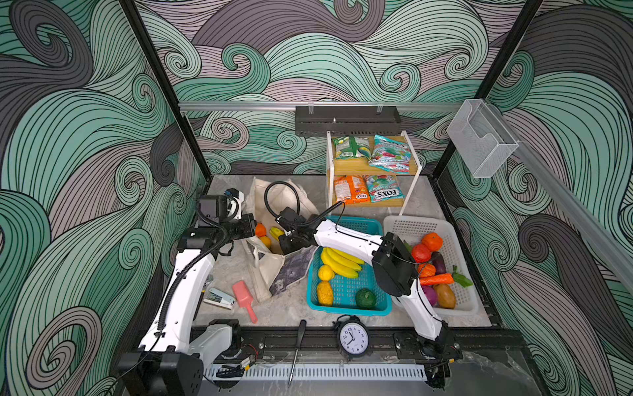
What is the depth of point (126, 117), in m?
0.727
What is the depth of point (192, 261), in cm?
47.2
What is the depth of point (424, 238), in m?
0.953
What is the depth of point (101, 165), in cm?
64.3
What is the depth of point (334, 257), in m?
0.911
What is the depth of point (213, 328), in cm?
61.8
